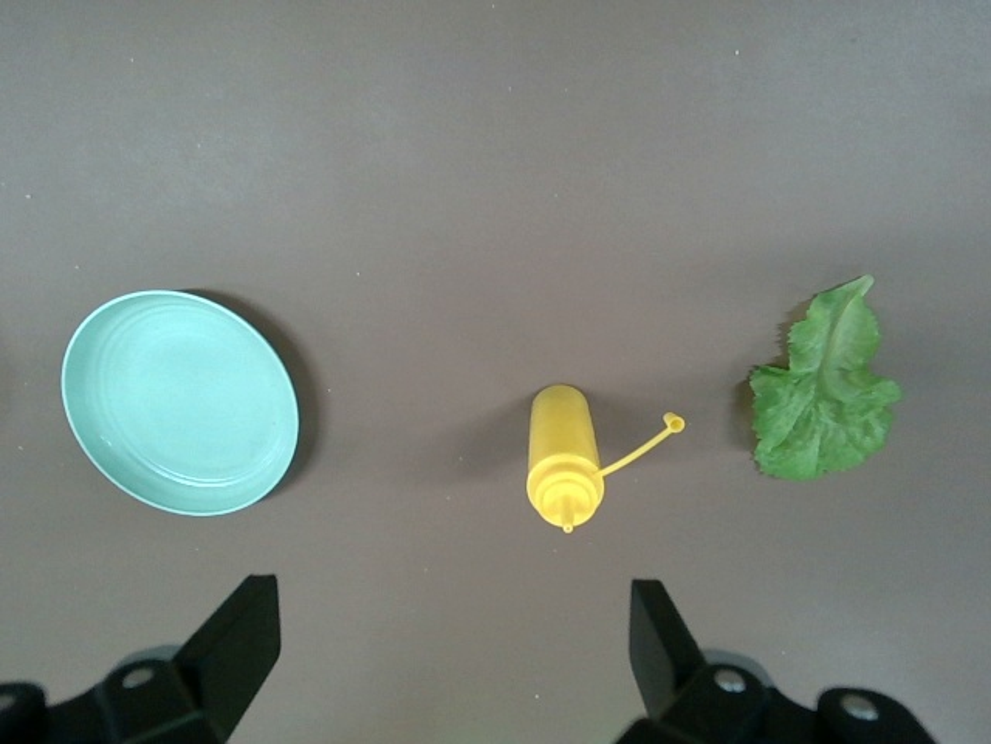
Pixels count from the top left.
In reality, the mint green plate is 19.7 cm wide.
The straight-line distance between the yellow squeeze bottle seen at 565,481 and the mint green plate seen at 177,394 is 35.2 cm.
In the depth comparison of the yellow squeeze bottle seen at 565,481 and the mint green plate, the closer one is the yellow squeeze bottle.
